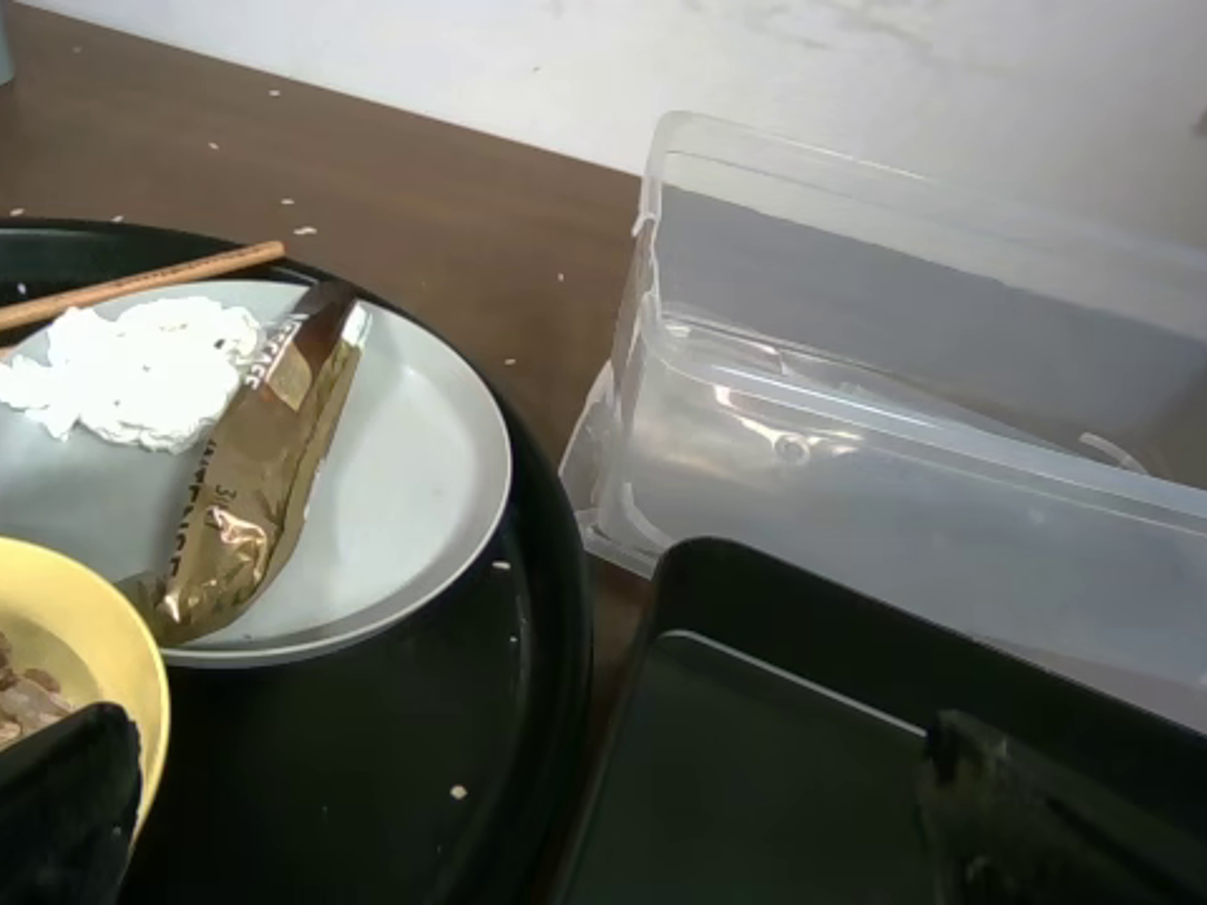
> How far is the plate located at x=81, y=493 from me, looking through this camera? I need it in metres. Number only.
0.277
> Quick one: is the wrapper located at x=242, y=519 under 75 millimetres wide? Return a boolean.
True
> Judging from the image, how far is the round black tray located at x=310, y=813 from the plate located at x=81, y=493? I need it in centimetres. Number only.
13.7
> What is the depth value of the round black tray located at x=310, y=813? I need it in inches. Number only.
8.7
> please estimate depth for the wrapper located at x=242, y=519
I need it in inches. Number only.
9.8
